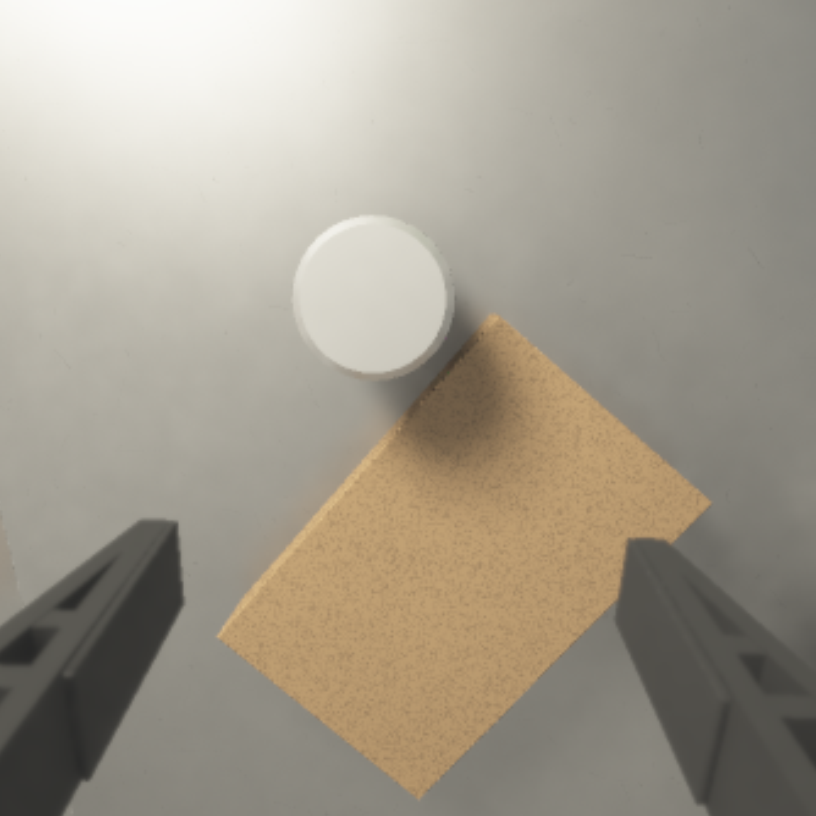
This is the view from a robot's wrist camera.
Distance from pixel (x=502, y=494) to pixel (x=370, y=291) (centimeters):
13.9
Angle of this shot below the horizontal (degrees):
81
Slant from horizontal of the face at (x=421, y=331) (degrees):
2
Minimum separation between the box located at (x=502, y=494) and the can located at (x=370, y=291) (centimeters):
1.5
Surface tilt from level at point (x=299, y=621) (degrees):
0
